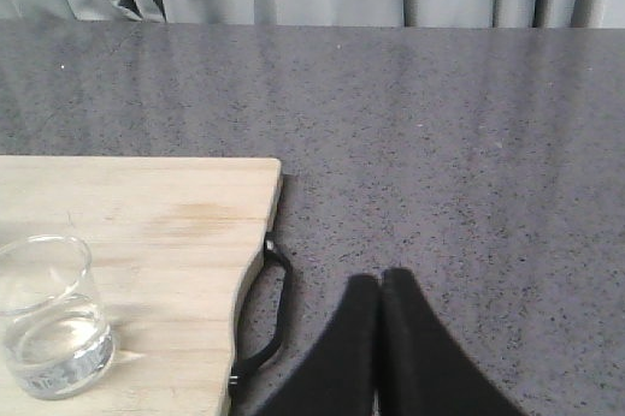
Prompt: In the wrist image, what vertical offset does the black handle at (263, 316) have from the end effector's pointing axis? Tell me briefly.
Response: Looks like 136 mm down.

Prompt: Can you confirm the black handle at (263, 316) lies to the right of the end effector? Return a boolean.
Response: False

